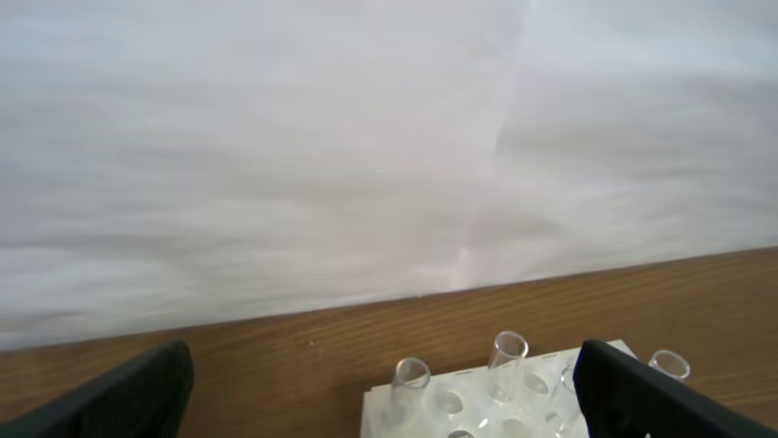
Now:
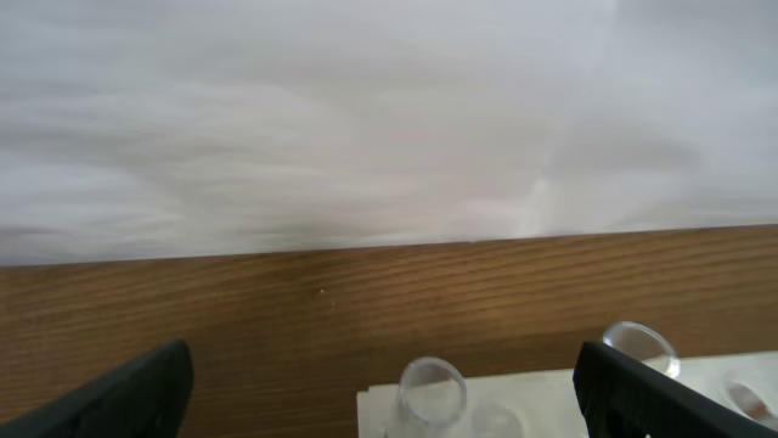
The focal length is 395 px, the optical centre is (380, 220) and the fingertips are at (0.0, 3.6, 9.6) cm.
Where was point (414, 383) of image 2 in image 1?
[402, 375]
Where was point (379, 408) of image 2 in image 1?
[379, 400]
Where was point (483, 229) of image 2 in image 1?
[426, 286]
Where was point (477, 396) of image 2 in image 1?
[434, 384]
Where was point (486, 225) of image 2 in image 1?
[428, 283]
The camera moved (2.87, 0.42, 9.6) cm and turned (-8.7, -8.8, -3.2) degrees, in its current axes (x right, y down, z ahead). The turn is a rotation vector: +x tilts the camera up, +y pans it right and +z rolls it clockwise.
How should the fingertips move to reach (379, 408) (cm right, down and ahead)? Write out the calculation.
Match in image 1: (379, 400)
Lens distortion: small
With the camera's turn undone = (379, 400) rotated by (8.7, 8.8, 3.2) degrees = (431, 334)
Parallax in y = 334 - 408 = -74 px
Pixels from centre = 334 - 220 = 114 px
Depth = (focal length * move down - pixels from centre * move ahead) / parallax = (395 * 0.42 - 114 * 9.6) / (-74) = (165.9 - 1094.4) / (-74) = -928.5 / (-74) = 12.5 cm
Right of the camera = (x - centre x) * depth / focal length = (379 - 380) * 12.5 / 395 = 0.0 cm
Down from the camera = (y - centre y) * depth / focal length = (408 - 220) * 12.5 / 395 = 5.9 cm
Offset = (right, down, depth) - fingertips = (0.0, 5.9, 12.5) - (0.0, 3.6, 9.6) = (0.0, 2.3, 2.9) cm
Is that point where the fingertips would close? no
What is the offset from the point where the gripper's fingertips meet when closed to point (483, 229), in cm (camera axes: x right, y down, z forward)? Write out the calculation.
Match in image 1: (426, 286)
Lens distortion: small
With the camera's turn undone = (426, 286) rotated by (8.7, 8.8, 3.2) degrees = (486, 231)
Parallax in x = 486 - 483 = 3 px, too small to triangulate
Depth: about 29.6 cm
Right of the camera = (x - centre x) * depth / focal length = (483 - 380) * 29.6 / 395 = 7.7 cm
Down from the camera = (y - centre y) * depth / focal length = (229 - 220) * 29.6 / 395 = 0.7 cm
Offset = (right, down, depth) - fingertips = (7.7, 0.7, 29.6) - (0.0, 3.6, 9.6) = (7.7, -2.9, 20.0) cm
Is that point where the fingertips would close? no
